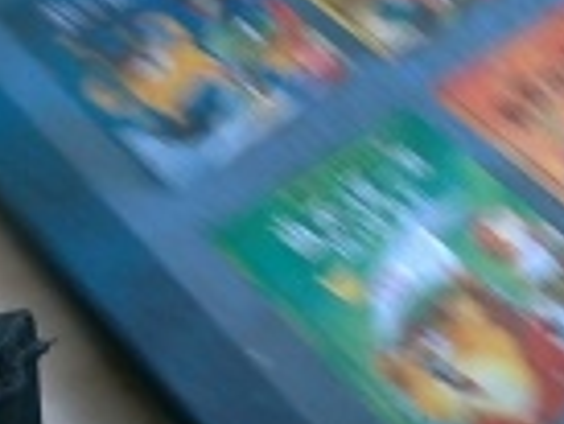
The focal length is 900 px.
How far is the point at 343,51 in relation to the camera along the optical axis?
15.4 cm

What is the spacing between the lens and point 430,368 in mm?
119

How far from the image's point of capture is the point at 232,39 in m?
0.155

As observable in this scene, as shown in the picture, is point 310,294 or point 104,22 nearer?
point 310,294

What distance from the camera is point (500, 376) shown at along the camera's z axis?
0.119 m

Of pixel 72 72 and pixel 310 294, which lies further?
pixel 72 72

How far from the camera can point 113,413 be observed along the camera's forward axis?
0.433 ft

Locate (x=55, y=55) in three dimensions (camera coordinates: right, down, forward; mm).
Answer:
(-38, -26, 152)

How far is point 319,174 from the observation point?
0.139 m

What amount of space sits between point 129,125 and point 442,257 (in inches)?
2.10

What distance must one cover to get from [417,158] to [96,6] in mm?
63

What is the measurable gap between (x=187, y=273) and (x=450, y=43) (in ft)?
0.203

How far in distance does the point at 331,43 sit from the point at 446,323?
0.182 ft

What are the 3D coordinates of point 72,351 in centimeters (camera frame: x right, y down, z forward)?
(-3.3, 2.2, 13.7)

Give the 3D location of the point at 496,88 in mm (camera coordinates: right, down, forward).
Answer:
(34, -20, 150)

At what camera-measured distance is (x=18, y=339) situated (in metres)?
0.091

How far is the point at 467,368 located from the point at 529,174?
0.035 meters

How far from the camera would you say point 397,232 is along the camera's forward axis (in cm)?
13.2

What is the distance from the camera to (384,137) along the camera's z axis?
0.143 meters

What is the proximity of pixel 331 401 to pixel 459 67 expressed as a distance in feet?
0.210
